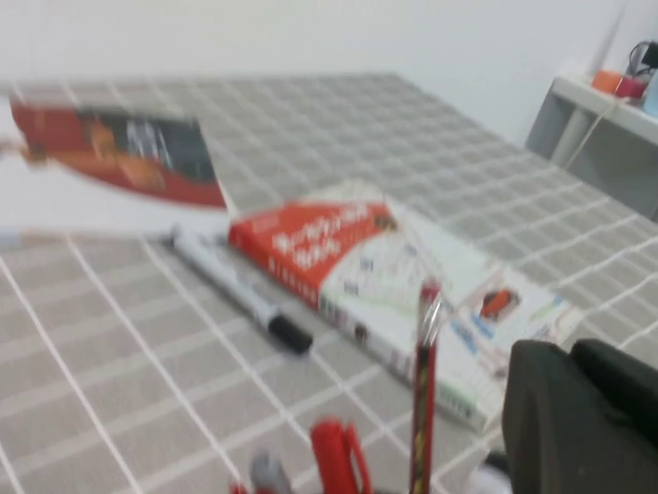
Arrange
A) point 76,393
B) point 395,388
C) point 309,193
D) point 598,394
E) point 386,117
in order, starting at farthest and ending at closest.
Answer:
point 386,117 → point 309,193 → point 395,388 → point 76,393 → point 598,394

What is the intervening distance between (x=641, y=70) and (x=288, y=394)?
4.174 ft

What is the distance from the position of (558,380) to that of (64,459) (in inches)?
11.60

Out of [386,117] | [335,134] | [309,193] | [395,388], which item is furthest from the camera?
[386,117]

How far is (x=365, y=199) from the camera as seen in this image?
0.574 metres

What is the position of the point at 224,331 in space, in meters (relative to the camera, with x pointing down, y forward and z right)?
(0.051, 0.414, -0.065)

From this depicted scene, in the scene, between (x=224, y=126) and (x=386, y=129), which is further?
(x=386, y=129)

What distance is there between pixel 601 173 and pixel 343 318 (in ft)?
3.730

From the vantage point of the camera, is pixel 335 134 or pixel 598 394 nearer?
pixel 598 394

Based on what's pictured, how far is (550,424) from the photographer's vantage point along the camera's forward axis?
6.9 centimetres

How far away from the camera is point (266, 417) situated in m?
0.366

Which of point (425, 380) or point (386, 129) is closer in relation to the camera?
point (425, 380)

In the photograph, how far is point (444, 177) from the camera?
2.259 feet

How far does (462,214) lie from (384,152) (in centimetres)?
13.0

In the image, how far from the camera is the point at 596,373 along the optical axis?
9.4 cm

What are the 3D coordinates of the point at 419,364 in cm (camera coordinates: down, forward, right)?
(3.8, 21.8, 3.4)

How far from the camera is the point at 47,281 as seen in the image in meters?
0.413

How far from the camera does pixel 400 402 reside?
0.398 meters

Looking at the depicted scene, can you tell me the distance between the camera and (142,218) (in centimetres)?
48.9

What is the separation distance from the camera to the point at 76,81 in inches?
25.64

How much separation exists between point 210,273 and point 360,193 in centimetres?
18.6

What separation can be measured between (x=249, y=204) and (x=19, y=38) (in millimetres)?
285

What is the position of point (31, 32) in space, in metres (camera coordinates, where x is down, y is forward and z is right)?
(-0.216, 0.607, -0.281)
